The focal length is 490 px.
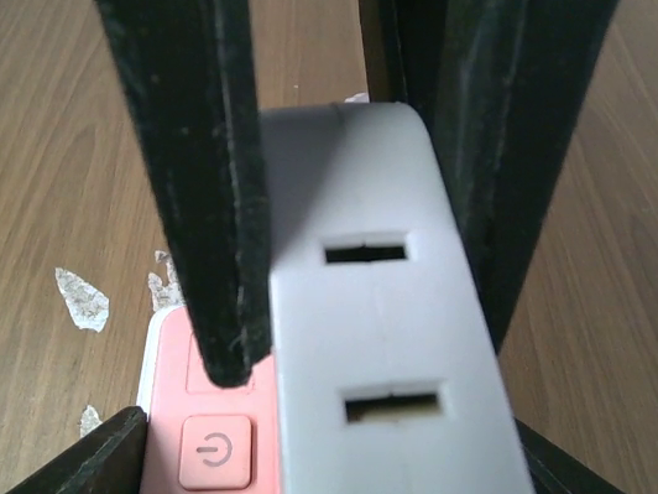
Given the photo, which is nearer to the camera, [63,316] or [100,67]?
[63,316]

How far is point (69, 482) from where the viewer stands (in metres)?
0.060

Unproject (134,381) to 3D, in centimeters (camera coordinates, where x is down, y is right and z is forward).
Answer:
(5.1, -7.3, 17.6)

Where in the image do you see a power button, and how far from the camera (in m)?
(214, 453), 0.081 m

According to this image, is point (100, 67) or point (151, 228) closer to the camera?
point (151, 228)

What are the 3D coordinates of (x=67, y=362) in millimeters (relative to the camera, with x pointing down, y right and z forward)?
(44, -100, 178)

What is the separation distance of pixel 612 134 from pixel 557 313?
5.24 inches

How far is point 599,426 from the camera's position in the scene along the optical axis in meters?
0.184

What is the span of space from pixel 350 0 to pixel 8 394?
311 millimetres

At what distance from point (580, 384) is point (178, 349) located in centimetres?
16.8

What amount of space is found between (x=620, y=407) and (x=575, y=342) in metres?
0.029

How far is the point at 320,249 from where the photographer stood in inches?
1.65

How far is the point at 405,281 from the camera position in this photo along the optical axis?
42mm

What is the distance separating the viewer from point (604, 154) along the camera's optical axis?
0.273 m

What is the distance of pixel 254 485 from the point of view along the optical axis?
79mm

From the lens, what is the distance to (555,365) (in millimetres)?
197

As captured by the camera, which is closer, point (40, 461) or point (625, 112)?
point (40, 461)

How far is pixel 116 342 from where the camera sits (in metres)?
0.185
